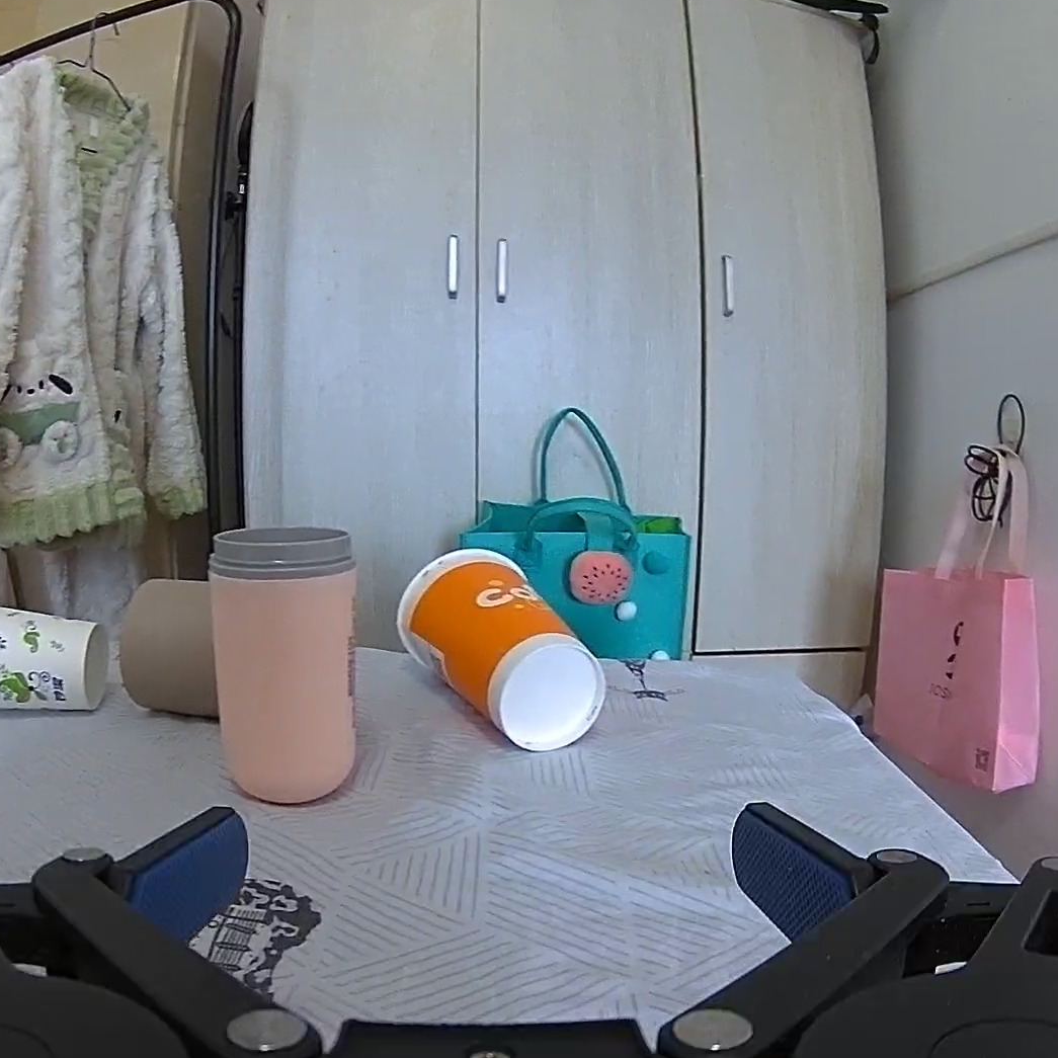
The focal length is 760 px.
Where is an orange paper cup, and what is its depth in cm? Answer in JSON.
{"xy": [475, 619], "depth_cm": 40.5}
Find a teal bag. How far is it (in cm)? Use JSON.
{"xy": [609, 569], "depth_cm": 92.0}
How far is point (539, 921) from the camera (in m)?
0.24
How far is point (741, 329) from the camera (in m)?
1.06
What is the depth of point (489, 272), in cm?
102.3
